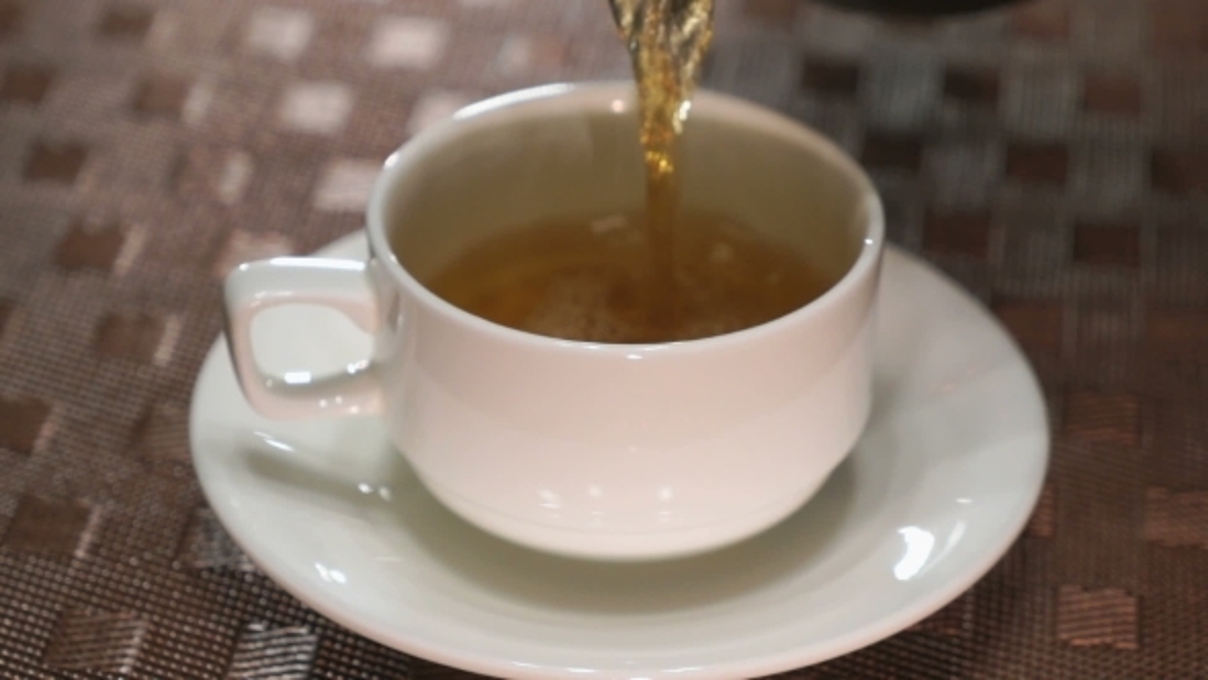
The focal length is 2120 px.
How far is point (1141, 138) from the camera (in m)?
0.469
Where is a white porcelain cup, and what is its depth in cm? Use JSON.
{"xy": [594, 398], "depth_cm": 30.9}
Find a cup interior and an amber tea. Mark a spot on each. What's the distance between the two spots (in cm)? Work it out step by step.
Cup interior: at (609, 175), depth ~ 37.4 cm
Amber tea: at (621, 281), depth ~ 37.6 cm
Offset across the image ~ 1.9 cm
Depth offset = 37.6 - 37.4 = 0.2 cm
Total distance = sqrt(offset across the image**2 + depth offset**2) = sqrt(1.9**2 + 0.2**2) = 1.9 cm
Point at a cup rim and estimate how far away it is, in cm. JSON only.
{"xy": [600, 101], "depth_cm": 36.4}
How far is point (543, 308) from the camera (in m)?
0.371
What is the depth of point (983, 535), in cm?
32.2
